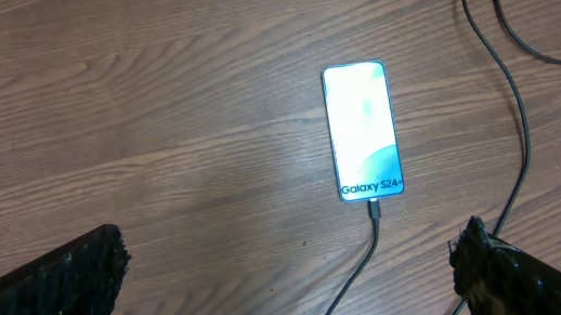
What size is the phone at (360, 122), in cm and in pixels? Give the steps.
Physical size ~ 15.7 cm
Opposite edges: (351, 64), (373, 197)
Size in pixels = sqrt((373 - 351)**2 + (197 - 64)**2) = 135 px
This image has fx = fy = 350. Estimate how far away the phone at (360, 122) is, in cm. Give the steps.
Depth = focal length * physical size / size in pixels = 350 * 15.7 / 135 = 40.7 cm
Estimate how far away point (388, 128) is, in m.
0.409
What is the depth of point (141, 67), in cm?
41.1
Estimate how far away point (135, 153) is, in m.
0.398
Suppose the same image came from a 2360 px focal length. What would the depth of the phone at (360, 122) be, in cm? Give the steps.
Depth = focal length * physical size / size in pixels = 2360 * 15.7 / 135 = 274.5 cm
